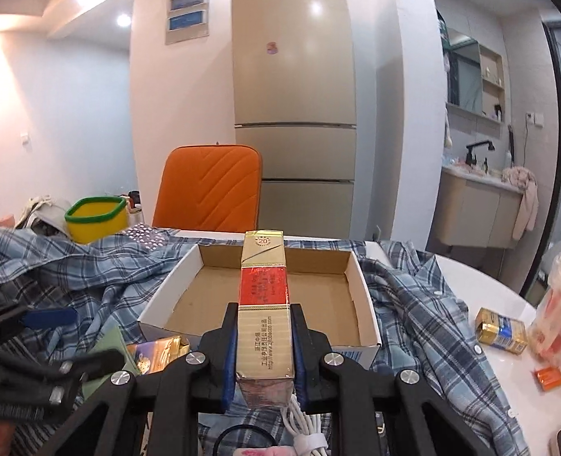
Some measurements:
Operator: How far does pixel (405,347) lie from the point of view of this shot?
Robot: Approximately 9.3in.
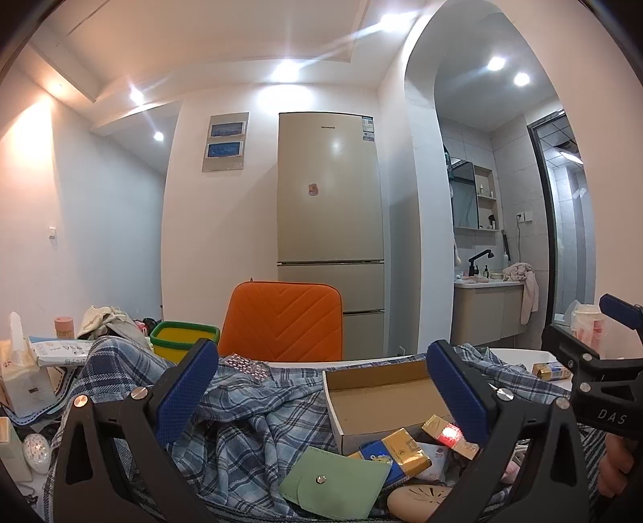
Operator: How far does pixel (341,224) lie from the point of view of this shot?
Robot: Approximately 46.2in.
